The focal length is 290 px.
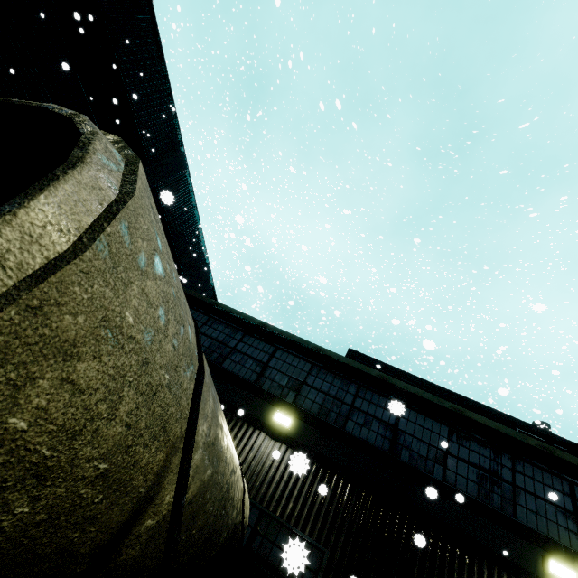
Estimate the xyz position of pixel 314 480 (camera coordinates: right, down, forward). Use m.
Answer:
(0.58, 4.30, 6.48)

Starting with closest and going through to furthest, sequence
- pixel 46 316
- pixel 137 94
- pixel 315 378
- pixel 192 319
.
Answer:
pixel 46 316
pixel 192 319
pixel 315 378
pixel 137 94

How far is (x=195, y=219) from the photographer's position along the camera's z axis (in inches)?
755

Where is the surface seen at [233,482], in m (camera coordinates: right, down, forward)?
(-0.61, 2.12, 3.16)

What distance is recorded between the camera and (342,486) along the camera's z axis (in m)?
6.42

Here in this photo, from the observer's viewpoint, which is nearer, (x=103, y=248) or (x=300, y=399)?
(x=103, y=248)

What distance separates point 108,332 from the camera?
2.97 feet

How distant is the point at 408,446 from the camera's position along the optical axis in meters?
7.16

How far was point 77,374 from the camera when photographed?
32.7 inches

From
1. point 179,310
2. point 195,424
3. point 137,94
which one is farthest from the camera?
point 137,94

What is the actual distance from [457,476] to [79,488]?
8249 millimetres

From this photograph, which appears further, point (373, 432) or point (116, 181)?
point (373, 432)

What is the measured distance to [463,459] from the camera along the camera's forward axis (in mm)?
6992

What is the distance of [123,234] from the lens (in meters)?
0.94

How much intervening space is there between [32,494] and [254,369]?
795 cm

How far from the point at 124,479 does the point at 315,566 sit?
649 centimetres

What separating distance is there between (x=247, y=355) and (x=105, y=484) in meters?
7.97

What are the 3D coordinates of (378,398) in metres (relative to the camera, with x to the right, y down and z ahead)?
(2.50, 3.05, 8.03)

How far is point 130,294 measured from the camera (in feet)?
3.24

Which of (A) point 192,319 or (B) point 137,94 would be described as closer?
(A) point 192,319

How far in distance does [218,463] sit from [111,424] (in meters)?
1.67

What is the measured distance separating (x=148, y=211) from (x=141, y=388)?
71 centimetres

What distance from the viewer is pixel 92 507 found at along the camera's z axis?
42.8 inches
